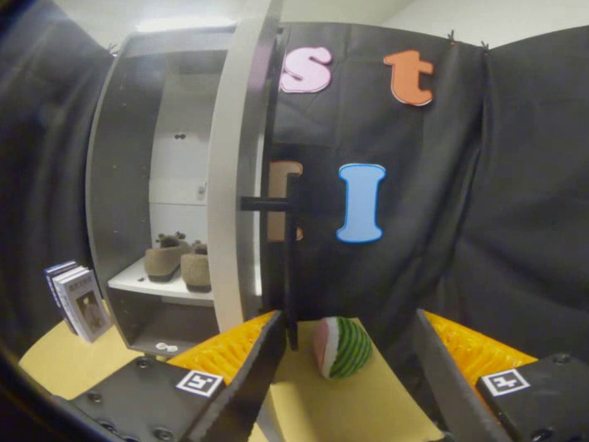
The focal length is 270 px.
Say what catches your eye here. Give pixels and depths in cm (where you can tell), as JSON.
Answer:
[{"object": "shoe cabinet door", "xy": [238, 172]}, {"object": "cabinet shelf", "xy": [152, 286], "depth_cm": 48.5}, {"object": "door handle", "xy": [292, 265]}]

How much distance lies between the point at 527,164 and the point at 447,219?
1.132 feet

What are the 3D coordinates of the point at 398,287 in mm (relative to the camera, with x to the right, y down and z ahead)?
(356, 278, 888)

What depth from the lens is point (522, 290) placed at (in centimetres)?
52.9

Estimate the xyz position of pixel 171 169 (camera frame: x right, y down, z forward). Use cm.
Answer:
(-35.6, -15.8, 70.7)

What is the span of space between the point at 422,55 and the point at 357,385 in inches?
45.72

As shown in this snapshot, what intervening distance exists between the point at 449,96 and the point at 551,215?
53.8 centimetres

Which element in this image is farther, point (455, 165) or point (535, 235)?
point (455, 165)

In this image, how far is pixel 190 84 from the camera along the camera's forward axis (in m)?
0.674

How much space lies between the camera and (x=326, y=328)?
69.8cm

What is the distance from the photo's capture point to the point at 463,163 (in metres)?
0.736

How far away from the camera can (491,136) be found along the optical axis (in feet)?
2.162

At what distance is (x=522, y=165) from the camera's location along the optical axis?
0.545 m

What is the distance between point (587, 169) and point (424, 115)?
538 millimetres

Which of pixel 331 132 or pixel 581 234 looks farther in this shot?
pixel 331 132

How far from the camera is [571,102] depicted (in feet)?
1.134

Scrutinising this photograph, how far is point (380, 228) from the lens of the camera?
0.849m

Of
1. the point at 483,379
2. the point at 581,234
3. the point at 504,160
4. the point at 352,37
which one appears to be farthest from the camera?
the point at 352,37
